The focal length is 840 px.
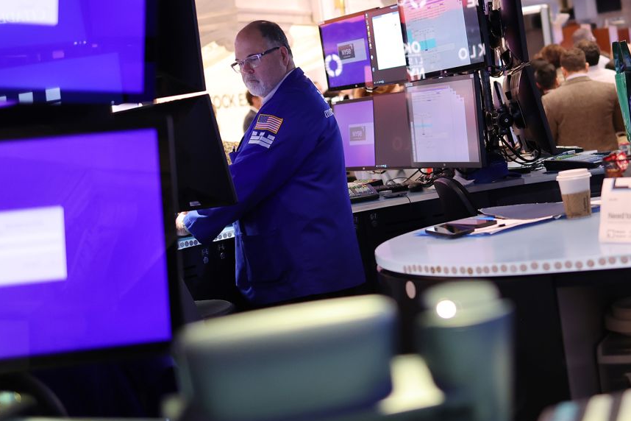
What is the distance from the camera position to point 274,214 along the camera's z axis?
3109 mm

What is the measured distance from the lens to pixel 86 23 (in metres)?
1.65

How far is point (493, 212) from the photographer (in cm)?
282

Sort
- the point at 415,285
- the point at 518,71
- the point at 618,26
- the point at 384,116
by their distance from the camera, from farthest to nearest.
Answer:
the point at 618,26 > the point at 384,116 > the point at 518,71 > the point at 415,285

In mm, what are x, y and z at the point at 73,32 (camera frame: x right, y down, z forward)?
(-467, -346, 1645)

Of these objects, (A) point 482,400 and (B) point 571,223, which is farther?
(B) point 571,223

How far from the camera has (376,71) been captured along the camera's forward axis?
4433mm

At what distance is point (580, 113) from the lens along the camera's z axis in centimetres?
533

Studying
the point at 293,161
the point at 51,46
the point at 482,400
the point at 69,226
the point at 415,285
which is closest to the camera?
the point at 482,400

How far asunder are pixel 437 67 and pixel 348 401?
135 inches

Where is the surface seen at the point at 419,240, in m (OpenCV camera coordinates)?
(0.32, 0.09, 2.56)

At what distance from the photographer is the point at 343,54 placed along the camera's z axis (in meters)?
4.73

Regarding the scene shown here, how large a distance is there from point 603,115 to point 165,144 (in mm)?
4468

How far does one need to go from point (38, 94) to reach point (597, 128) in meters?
4.37

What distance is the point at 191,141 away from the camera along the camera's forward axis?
2568 millimetres

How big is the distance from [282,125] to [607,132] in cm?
303

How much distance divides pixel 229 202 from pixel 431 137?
5.58ft

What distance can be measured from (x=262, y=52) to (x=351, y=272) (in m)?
0.90

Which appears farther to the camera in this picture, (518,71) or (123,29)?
(518,71)

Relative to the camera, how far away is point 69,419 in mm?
1330

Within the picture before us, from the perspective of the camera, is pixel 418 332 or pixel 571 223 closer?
pixel 418 332

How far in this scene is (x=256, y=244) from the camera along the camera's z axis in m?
3.13

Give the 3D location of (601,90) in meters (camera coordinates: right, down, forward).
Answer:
(1.83, -0.77, 5.26)
